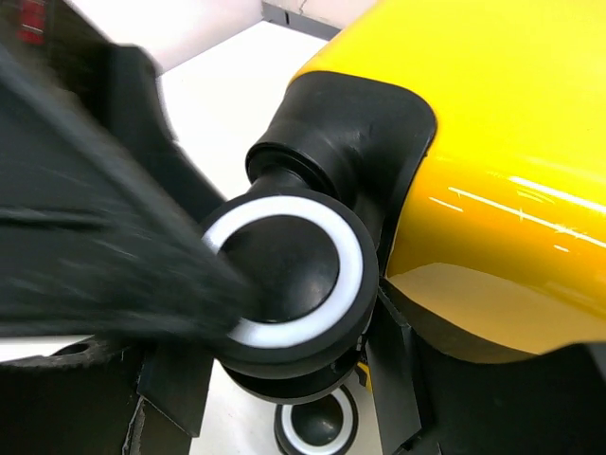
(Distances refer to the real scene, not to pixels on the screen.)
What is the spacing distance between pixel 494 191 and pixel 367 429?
0.20 metres

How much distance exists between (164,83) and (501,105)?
562 mm

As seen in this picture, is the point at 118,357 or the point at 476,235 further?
the point at 476,235

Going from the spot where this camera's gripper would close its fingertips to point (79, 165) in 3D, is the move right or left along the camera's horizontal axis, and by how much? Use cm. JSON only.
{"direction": "left", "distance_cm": 4.2}

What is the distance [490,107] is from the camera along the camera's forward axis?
13.9 cm

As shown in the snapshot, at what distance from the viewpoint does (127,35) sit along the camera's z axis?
1.814 feet

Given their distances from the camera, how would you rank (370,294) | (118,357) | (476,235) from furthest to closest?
(476,235)
(370,294)
(118,357)

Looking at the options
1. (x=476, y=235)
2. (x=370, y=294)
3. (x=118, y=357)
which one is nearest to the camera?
(x=118, y=357)

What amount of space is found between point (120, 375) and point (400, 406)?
6.0cm

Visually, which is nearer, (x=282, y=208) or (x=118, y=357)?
(x=118, y=357)

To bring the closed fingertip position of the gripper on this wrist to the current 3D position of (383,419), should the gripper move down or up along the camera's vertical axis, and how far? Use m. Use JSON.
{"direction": "down", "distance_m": 0.035}

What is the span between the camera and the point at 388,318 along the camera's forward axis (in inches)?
3.72

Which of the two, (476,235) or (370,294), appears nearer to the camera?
(370,294)

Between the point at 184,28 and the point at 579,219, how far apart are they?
67.0 centimetres

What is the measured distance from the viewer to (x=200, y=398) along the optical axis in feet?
0.35

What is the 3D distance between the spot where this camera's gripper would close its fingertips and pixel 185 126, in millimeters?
412

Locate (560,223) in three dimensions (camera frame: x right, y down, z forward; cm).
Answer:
(8.3, -0.1, 11.7)

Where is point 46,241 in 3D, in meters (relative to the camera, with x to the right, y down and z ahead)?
(-0.051, 0.003, 0.071)

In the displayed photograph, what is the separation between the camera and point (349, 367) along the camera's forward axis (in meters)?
0.11

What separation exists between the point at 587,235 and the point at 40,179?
0.15m

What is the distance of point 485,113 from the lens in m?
0.14

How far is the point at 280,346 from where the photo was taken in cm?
8.6

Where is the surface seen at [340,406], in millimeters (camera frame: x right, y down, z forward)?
(23, 119, 240)

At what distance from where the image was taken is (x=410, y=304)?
101 mm

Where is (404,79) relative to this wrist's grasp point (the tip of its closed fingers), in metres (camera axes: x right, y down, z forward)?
(0.047, -0.081, 0.003)

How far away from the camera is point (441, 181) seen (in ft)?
0.43
